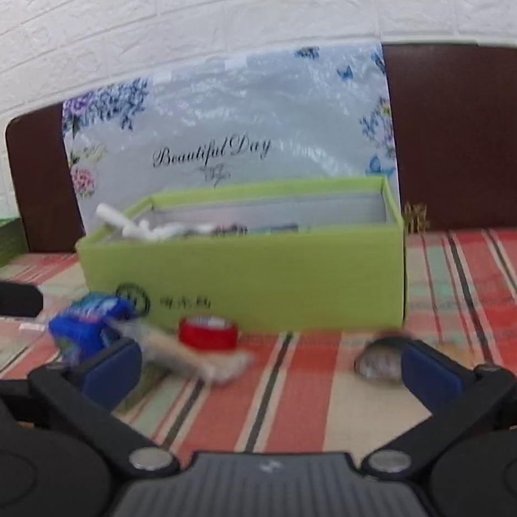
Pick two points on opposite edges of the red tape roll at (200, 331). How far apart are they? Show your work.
Physical size: about 4.5 cm
Opposite edges: (178, 333), (238, 333)
Apparent size = 238 - 178 = 60 px
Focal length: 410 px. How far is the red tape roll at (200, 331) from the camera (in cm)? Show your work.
Depth = focal length * physical size / apparent size = 410 * 4.5 / 60 = 30.8 cm
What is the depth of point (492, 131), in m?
0.435
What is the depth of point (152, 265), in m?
0.322
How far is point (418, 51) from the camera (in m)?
0.429
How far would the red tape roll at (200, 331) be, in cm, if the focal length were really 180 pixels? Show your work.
Depth = focal length * physical size / apparent size = 180 * 4.5 / 60 = 13.5 cm
